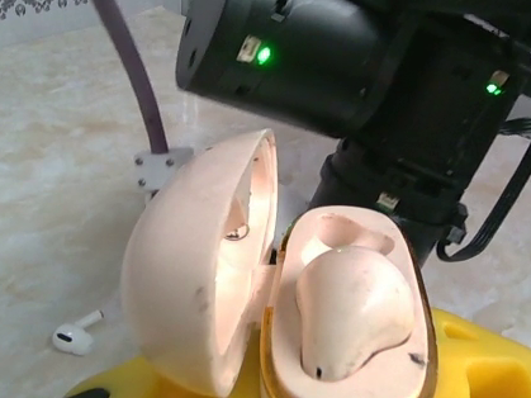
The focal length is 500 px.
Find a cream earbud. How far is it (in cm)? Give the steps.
Pixel: (354, 297)
Edge pixels: (350, 246), (360, 367)
Apparent size = sqrt((360 - 350)^2 + (367 - 246)^2) = 121 px
Physical size: about 1.4 cm
Distance from the camera = focal length * physical size / apparent size = 500 * 1.4 / 121 = 5.8 cm
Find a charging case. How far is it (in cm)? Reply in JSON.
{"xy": [202, 282], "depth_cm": 5.6}
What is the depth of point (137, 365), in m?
0.069
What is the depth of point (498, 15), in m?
0.159
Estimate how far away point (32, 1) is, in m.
0.620
